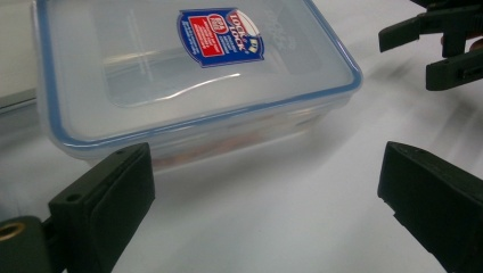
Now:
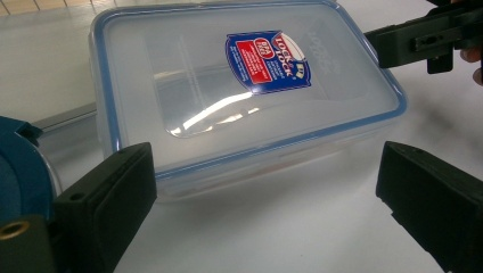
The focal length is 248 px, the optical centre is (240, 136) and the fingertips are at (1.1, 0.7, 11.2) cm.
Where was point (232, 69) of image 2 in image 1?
[182, 43]
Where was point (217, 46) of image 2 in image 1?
[168, 21]
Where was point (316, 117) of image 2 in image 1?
[270, 91]
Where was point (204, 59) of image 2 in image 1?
[155, 35]
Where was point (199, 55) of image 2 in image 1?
[150, 30]
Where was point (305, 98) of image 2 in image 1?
[258, 71]
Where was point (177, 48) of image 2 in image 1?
[126, 21]
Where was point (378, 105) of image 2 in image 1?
[332, 79]
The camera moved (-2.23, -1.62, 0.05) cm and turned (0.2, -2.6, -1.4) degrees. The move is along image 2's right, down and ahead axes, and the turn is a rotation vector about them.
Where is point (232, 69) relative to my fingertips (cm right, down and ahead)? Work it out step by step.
Same point in image 1: (182, 43)
Lens distortion: small
Corrected for the turn = (182, 43) rotated by (-0.2, 2.6, 1.4) degrees = (196, 44)
Parallax in x = 196 - 232 = -36 px
Pixels from centre = 196 - 240 = -44 px
Depth = (focal length * move right - pixels from centre * move ahead) / parallax = (248 * (-2.23) - (-44) * 0.05) / (-36) = (-553.04 - (-2.2)) / (-36) = -550.84 / (-36) = 15.3 cm
Right of the camera = (x - centre x) * depth / focal length = (232 - 240) * 15.3 / 248 = -0.5 cm
Down from the camera = (y - centre y) * depth / focal length = (69 - 136) * 15.3 / 248 = -4.1 cm
From the fingertips = (right, down, depth) - fingertips = (-0.5, -4.1, 15.3) - (1.1, 0.7, 11.2) = (-1.6, -4.8, 4.1) cm
Between the fingers? no
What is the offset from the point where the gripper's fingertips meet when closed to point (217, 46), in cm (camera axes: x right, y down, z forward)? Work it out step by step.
Same point in image 1: (168, 21)
Lens distortion: small
Corrected for the turn = (168, 21) rotated by (-0.2, 2.6, 1.4) degrees = (183, 22)
Parallax in x = 183 - 217 = -34 px
Pixels from centre = 183 - 240 = -57 px
Depth = (focal length * move right - pixels from centre * move ahead) / parallax = (248 * (-2.23) - (-57) * 0.05) / (-34) = (-553.04 - (-2.85)) / (-34) = -550.19 / (-34) = 16.2 cm
Right of the camera = (x - centre x) * depth / focal length = (217 - 240) * 16.2 / 248 = -1.5 cm
Down from the camera = (y - centre y) * depth / focal length = (46 - 136) * 16.2 / 248 = -5.9 cm
From the fingertips = (right, down, depth) - fingertips = (-1.5, -5.9, 16.2) - (1.1, 0.7, 11.2) = (-2.6, -6.6, 5.0) cm
Between the fingers? no
